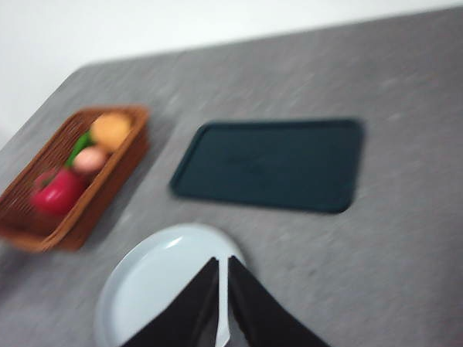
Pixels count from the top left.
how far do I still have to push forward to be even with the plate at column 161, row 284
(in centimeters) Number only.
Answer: 25.3
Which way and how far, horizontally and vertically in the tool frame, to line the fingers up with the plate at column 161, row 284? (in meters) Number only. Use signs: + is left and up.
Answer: 0.074, -0.199
